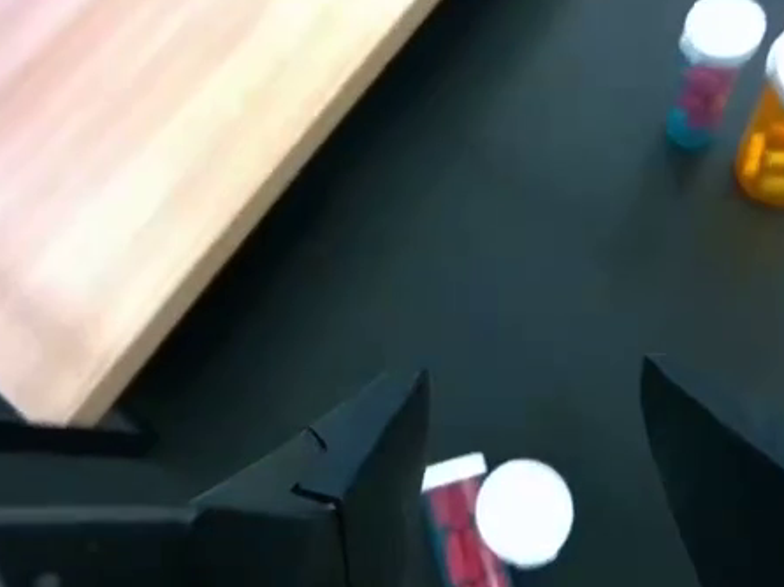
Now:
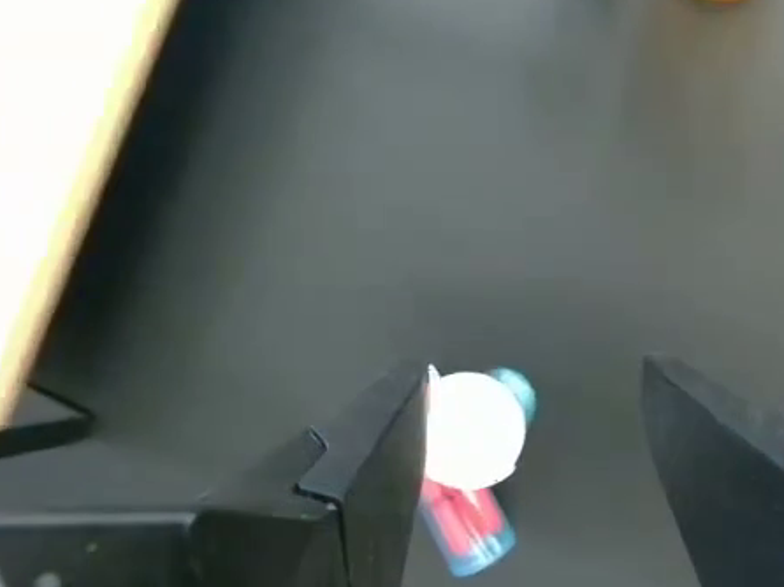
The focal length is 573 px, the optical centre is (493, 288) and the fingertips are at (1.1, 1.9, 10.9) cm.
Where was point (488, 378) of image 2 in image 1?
[538, 464]
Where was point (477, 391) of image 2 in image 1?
[526, 475]
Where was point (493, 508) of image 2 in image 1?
out of view
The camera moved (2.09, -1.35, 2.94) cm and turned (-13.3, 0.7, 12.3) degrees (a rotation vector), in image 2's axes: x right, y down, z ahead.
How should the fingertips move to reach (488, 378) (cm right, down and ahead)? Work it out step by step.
In image 1: (538, 464)
Lens distortion: small
With the camera's turn undone = (538, 464) rotated by (13.3, -0.7, -12.3) degrees = (550, 315)
Parallax in y = 315 - 378 = -63 px
Pixels from centre = 315 - 288 = 27 px
Depth = (focal length · move down - pixels from centre · move ahead) / parallax = (573 · (-1.35) - 27 · 2.94) / (-63) = (-773.55 - 79.38) / (-63) = -852.93 / (-63) = 13.5 cm
Right of the camera = (x - centre x) · depth / focal length = (488 - 493) · 13.5 / 573 = -0.1 cm
Down from the camera = (y - centre y) · depth / focal length = (378 - 288) · 13.5 / 573 = 2.1 cm
From the fingertips = (right, down, depth) - fingertips = (-0.1, 2.1, 13.5) - (1.1, 1.9, 10.9) = (-1.2, 0.2, 2.6) cm
If I closed now, would that point be between the fingertips? no
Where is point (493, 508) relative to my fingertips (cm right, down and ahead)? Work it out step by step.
In image 1: out of view, so can't triangulate
Estimated depth ≈ 18.5 cm
Right of the camera = (x - centre x) · depth / focal length = (493 - 493) · 18.5 / 573 = 0.0 cm
Down from the camera = (y - centre y) · depth / focal length = (508 - 288) · 18.5 / 573 = 7.1 cm
From the fingertips = (right, down, depth) - fingertips = (0.0, 7.1, 18.5) - (1.1, 1.9, 10.9) = (-1.1, 5.2, 7.6) cm
If I closed now, would that point be between the fingertips? no
